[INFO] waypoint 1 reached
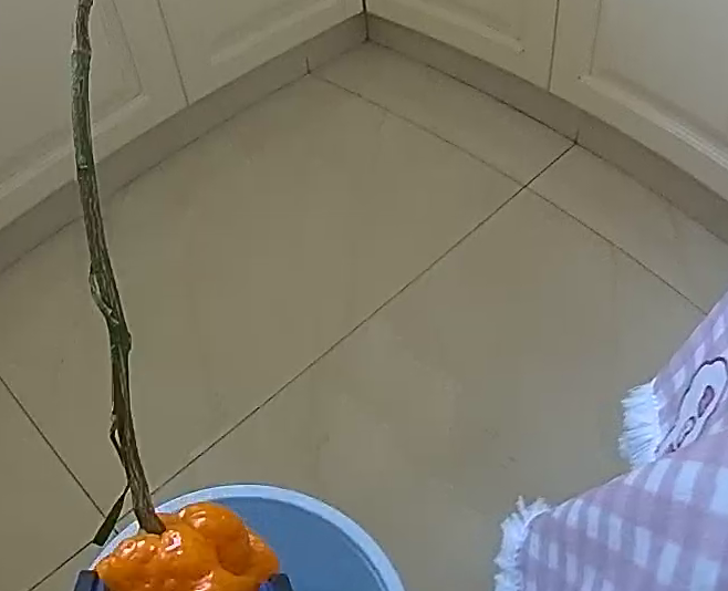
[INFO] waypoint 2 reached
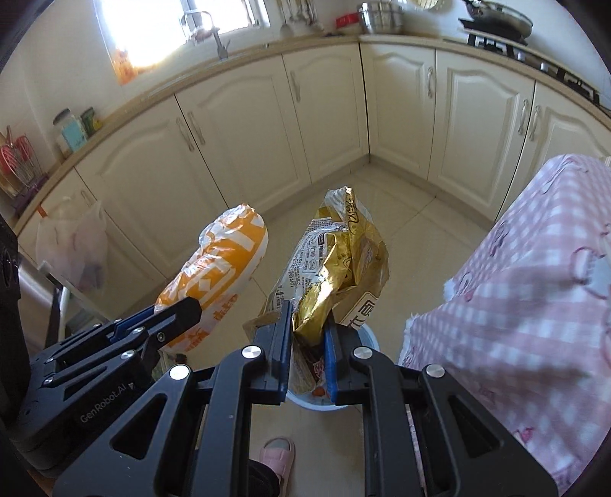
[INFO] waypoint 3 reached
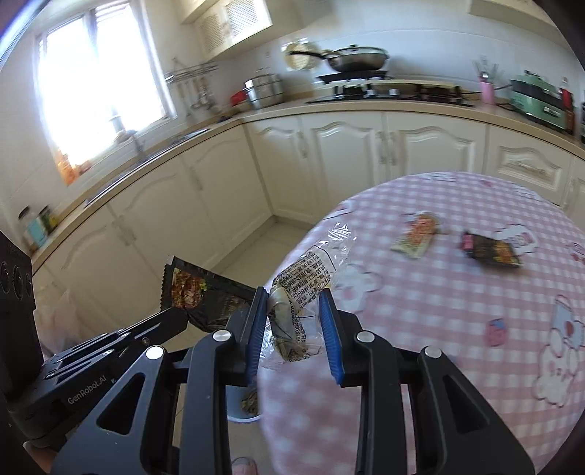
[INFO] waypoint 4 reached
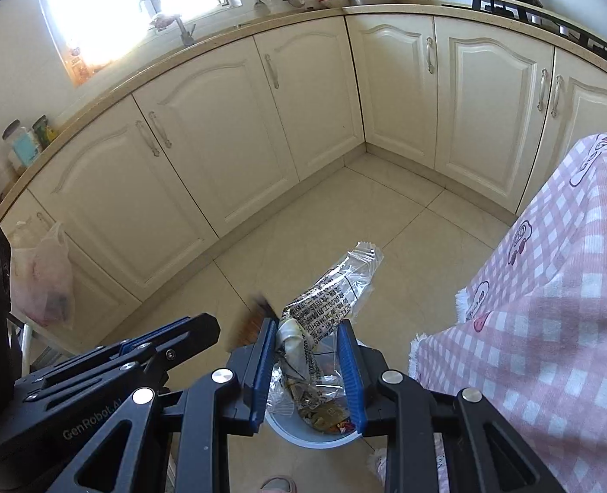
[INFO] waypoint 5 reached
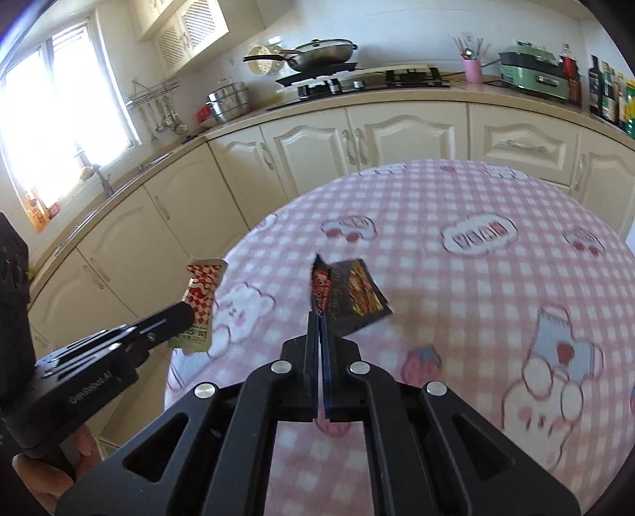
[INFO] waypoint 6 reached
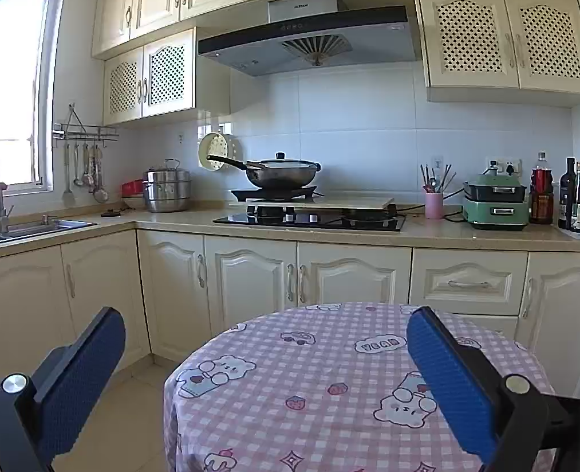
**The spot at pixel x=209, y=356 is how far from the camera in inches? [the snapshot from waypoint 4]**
33.1 inches

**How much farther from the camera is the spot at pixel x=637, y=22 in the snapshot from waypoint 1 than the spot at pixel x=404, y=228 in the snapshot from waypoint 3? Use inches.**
25.0 inches

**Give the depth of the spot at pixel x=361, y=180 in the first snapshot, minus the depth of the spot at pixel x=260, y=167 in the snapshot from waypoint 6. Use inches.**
-16.0 inches

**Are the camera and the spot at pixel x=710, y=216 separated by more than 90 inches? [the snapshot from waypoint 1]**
no

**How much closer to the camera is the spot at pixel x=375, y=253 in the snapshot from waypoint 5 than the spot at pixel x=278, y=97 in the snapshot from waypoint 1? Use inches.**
39.5 inches

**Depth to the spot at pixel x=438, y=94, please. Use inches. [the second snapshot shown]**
27.6 inches

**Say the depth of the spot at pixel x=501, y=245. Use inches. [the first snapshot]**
39.6 inches

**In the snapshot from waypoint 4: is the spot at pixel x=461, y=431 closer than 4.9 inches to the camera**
yes

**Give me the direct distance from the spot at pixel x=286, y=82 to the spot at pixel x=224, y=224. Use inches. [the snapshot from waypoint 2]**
35.2 inches

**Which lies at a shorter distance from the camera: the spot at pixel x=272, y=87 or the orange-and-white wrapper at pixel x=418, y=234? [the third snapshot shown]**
the orange-and-white wrapper at pixel x=418, y=234

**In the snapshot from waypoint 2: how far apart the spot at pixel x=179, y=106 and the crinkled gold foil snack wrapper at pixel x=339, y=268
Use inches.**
32.7 inches

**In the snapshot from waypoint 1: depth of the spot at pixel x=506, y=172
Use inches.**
43.7 inches

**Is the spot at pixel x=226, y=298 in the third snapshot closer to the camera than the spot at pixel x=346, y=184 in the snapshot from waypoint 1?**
yes

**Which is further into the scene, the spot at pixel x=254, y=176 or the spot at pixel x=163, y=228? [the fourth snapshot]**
the spot at pixel x=254, y=176

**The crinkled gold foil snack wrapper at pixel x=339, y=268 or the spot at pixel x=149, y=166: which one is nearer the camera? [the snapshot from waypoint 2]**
the crinkled gold foil snack wrapper at pixel x=339, y=268

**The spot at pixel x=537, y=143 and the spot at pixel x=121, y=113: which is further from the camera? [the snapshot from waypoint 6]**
the spot at pixel x=121, y=113

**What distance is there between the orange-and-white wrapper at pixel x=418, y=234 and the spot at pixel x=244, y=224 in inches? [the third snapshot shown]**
49.9 inches

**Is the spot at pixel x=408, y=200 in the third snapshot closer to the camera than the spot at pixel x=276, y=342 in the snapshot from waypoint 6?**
yes

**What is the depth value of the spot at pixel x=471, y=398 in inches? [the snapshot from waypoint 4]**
2.4 inches

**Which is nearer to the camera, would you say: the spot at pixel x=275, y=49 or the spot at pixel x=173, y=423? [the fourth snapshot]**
the spot at pixel x=173, y=423

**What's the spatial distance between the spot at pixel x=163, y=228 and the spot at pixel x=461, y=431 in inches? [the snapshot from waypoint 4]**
39.6 inches

